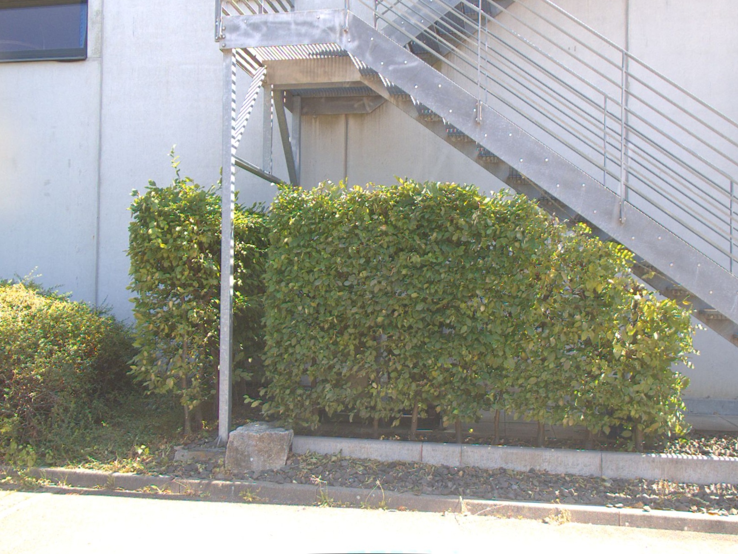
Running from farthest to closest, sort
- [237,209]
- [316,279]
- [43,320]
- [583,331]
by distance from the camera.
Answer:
[237,209]
[43,320]
[316,279]
[583,331]

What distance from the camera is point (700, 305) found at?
5314mm

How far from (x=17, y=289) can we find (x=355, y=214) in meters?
3.51

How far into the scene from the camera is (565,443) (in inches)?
220

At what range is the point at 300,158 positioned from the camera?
7.90 m

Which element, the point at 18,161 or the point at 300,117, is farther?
the point at 18,161

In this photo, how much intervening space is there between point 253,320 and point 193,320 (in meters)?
0.57

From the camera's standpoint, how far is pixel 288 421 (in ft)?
19.0

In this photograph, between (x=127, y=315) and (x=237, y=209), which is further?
(x=127, y=315)

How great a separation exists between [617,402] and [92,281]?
590 centimetres

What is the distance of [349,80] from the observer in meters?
6.88

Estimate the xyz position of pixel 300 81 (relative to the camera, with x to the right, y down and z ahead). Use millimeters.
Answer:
(-635, -1730, 6899)

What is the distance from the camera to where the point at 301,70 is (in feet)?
22.3

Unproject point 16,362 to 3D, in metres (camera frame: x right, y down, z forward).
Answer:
(-2.77, 0.64, 5.86)

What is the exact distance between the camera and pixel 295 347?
565 centimetres

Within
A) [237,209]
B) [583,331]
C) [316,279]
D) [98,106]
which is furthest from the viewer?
[98,106]

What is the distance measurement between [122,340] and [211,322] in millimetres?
1486

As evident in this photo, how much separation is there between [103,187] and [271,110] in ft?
7.06

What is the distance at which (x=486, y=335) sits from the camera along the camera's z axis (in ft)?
17.9

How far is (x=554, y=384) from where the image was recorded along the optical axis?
17.7ft

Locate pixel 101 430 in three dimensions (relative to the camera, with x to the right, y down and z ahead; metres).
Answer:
(-2.18, 1.20, 6.09)

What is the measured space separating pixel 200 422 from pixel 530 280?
3.07 metres

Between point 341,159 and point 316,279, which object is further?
point 341,159
